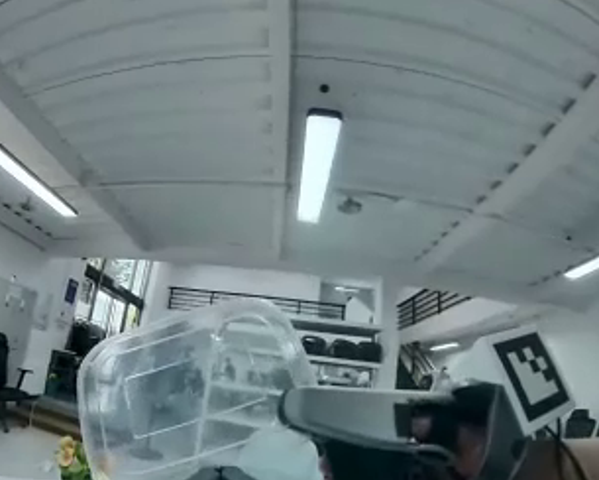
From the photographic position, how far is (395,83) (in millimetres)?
1883

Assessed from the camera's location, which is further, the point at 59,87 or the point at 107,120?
the point at 107,120

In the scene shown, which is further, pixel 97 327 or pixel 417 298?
pixel 417 298

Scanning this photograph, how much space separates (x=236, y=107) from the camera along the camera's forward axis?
80.49 inches

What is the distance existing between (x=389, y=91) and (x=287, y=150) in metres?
0.804

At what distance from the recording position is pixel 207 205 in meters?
3.107

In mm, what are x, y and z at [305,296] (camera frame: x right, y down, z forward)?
(92, 733, 3965)

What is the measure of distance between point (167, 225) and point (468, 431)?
379.3cm

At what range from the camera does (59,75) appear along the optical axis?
5.293ft

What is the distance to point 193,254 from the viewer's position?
12.473 ft

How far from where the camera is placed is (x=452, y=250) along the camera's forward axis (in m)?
3.350

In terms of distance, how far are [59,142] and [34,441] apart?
2976mm

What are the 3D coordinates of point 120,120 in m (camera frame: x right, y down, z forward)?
(-1.306, -1.010, 2.072)

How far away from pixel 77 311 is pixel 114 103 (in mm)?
3375

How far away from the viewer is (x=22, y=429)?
181.9 centimetres

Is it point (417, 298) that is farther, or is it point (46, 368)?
point (417, 298)

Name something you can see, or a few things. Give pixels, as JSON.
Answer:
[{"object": "clear container", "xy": [195, 394]}]

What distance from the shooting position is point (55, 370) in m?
3.072
